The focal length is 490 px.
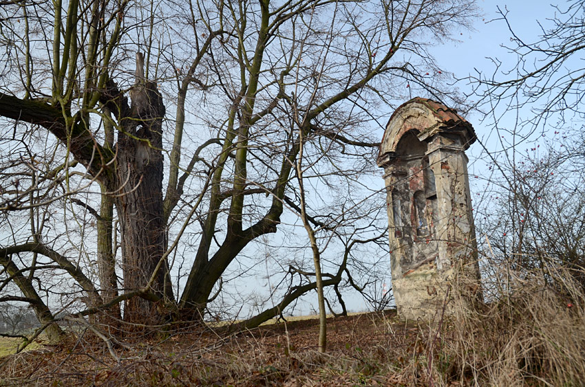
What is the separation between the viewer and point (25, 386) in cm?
483

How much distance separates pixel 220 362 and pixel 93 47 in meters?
6.31

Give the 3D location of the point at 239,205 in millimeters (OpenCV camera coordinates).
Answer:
(-980, 218, 9125)

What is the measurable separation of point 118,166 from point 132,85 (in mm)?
1561

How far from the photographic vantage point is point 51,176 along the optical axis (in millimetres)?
6723

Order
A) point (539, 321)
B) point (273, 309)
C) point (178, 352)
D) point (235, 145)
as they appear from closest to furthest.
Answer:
1. point (539, 321)
2. point (178, 352)
3. point (235, 145)
4. point (273, 309)

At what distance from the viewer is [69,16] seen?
8.03m

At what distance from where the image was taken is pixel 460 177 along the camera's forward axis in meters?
8.26

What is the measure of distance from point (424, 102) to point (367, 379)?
615cm

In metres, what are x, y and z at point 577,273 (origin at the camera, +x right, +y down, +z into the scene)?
(3.50, 0.98, 6.03)

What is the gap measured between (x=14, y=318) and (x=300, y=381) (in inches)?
214

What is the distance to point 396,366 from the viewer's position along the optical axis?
4.25 metres

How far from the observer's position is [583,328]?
11.1 feet

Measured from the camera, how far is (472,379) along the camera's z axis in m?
3.75

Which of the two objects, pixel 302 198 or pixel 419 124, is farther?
pixel 419 124

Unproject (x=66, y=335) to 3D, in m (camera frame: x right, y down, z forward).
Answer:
(-3.56, 2.24, 7.72)

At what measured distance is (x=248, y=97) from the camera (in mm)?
6738

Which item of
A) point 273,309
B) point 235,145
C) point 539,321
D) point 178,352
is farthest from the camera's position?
point 273,309

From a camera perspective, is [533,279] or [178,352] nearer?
[533,279]

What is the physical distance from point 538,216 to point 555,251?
902 mm

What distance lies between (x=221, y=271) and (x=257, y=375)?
16.4 feet

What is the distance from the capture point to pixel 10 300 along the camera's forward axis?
7297 mm

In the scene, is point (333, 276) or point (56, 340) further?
point (333, 276)
